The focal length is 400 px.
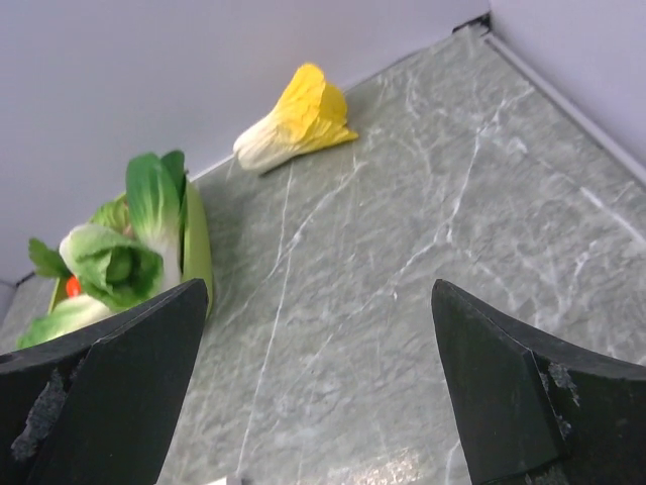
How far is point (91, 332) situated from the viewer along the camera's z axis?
9.4 cm

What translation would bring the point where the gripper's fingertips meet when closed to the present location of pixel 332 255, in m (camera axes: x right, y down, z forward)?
(0.008, 0.001, 0.367)

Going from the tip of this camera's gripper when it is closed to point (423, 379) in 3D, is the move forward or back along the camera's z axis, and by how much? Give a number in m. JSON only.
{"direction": "forward", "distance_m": 0.227}

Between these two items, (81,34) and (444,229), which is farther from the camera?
(81,34)

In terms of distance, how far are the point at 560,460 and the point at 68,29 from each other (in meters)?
0.757

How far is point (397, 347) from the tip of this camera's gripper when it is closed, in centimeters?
28.2

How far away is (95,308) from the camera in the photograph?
1.569 feet

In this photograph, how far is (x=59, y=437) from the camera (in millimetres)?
71

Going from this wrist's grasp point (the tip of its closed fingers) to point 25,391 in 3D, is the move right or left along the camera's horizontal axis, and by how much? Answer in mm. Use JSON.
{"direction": "left", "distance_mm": 44}

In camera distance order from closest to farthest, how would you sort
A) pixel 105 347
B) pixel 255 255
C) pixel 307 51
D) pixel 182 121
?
1. pixel 105 347
2. pixel 255 255
3. pixel 307 51
4. pixel 182 121

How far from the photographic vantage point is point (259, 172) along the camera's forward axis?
683 mm

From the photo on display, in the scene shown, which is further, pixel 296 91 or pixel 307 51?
pixel 307 51

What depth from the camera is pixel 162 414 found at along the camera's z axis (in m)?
0.113

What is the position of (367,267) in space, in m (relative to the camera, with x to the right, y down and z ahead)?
(0.045, 0.032, 0.479)

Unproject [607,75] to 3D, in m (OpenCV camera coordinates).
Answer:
(0.290, -0.173, 0.412)

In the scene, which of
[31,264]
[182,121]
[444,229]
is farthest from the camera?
[31,264]

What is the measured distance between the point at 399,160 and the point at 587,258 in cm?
27.0

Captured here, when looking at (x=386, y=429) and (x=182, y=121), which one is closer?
(x=386, y=429)

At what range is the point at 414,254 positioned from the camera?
458 mm

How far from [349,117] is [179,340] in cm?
59.6

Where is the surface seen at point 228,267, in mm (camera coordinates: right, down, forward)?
(-154, 41, 600)

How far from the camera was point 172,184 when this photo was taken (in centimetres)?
55.3

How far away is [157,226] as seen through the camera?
52.4 cm

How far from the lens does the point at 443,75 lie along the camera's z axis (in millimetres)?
614

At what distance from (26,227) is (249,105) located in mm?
568

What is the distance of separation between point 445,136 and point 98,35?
1.769 feet

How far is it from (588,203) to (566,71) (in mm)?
198
